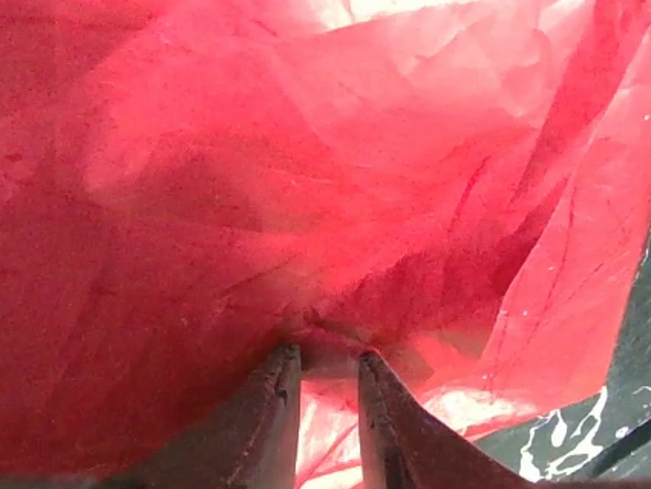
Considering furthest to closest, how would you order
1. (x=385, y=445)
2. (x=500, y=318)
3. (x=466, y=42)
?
(x=500, y=318), (x=466, y=42), (x=385, y=445)

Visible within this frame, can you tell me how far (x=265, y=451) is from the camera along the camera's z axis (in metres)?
0.092

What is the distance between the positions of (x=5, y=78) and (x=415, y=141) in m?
0.065

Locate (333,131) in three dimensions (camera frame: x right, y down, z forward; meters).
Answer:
(0.001, -0.019, 0.111)

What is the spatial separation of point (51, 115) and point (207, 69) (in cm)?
2.3

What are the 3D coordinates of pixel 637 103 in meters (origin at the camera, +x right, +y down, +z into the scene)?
(0.060, -0.027, 0.127)

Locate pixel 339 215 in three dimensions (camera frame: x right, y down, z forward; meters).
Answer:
(0.003, -0.005, 0.120)

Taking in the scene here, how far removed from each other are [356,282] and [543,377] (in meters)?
0.063

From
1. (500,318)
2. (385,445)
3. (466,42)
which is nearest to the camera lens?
(385,445)

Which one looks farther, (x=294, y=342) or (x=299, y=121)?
(x=294, y=342)

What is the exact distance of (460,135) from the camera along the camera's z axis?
12.1cm

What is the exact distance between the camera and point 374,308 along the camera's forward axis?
13.6 centimetres

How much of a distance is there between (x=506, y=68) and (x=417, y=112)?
0.019 meters

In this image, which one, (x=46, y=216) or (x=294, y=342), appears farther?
(x=294, y=342)

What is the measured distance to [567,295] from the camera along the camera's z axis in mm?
148

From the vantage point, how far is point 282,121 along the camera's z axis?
4.23 inches

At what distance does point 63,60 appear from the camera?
3.58 inches

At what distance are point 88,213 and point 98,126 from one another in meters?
0.014

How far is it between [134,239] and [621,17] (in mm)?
94

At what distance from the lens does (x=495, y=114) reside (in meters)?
0.121

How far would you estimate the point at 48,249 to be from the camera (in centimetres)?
10.1

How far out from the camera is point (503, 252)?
13.5 cm

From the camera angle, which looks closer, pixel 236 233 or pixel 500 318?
pixel 236 233
